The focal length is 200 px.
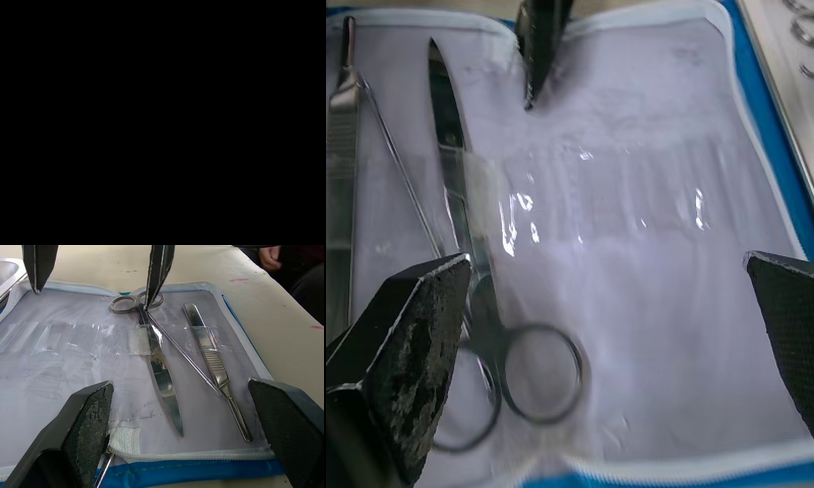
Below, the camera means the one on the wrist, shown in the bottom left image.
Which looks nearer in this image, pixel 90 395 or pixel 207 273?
pixel 90 395

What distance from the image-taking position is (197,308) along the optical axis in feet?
0.495

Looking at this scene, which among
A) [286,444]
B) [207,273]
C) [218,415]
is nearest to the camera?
[286,444]

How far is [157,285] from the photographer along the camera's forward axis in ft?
0.425

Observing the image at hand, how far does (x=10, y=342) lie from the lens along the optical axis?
125 mm

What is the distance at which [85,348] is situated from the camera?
124 mm

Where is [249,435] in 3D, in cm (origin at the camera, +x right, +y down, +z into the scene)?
(3.8, 3.0, 8.6)

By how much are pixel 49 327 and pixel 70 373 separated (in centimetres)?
4.9

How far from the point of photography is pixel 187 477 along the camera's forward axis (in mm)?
74

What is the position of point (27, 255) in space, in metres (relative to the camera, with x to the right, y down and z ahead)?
(-0.085, -0.070, 0.123)

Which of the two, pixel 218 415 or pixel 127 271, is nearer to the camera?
pixel 218 415

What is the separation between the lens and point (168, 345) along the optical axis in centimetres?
12.9

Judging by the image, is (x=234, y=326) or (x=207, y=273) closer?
(x=234, y=326)

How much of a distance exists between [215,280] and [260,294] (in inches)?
2.00

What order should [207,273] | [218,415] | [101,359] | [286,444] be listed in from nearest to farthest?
[286,444], [218,415], [101,359], [207,273]

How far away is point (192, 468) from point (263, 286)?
0.617 feet

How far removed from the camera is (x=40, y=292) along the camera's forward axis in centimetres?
12.8

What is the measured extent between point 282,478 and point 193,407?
0.146 ft

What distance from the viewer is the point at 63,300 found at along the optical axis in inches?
6.59

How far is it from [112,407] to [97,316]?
84 millimetres

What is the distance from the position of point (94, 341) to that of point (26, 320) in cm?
6.0

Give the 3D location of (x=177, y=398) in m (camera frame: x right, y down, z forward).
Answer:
(0.008, 0.016, 0.101)

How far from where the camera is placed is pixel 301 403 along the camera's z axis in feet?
0.215
